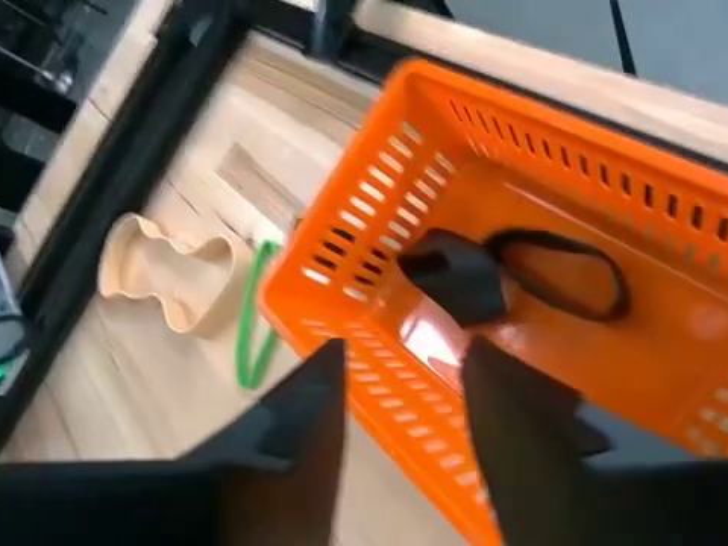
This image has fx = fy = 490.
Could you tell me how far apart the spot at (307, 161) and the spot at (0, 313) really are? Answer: Approximately 30 centimetres.
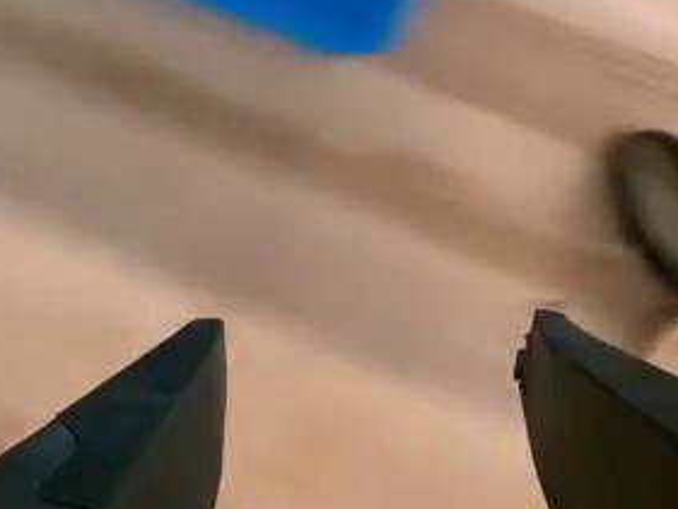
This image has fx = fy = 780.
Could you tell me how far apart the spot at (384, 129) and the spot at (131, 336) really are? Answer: Approximately 10 centimetres.
